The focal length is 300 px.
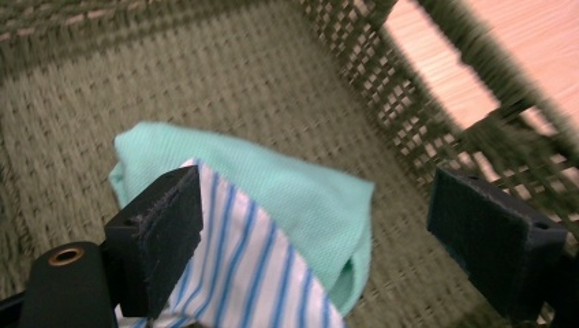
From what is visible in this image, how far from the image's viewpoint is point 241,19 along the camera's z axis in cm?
26.1

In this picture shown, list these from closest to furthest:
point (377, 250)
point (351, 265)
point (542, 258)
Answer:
point (542, 258), point (351, 265), point (377, 250)

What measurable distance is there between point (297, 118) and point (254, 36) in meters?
0.086

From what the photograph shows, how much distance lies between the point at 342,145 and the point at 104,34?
21.5cm

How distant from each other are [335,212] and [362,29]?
12.6 centimetres

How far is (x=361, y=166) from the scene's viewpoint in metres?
0.224

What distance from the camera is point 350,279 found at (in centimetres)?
18.4

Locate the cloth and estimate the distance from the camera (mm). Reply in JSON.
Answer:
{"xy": [287, 198], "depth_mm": 176}

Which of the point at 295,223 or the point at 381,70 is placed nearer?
the point at 295,223

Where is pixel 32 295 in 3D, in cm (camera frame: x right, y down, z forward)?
(-4.4, 2.3, 5.1)

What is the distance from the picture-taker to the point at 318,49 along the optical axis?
256 mm

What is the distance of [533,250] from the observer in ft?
0.204

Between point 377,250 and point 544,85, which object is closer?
point 377,250

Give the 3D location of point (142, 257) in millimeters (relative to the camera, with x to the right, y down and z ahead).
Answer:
(-31, 20, 63)

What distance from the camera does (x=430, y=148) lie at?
0.624ft

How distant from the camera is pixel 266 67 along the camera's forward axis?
24.6 cm

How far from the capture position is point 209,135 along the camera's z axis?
184 millimetres

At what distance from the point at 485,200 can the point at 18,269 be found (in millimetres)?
230
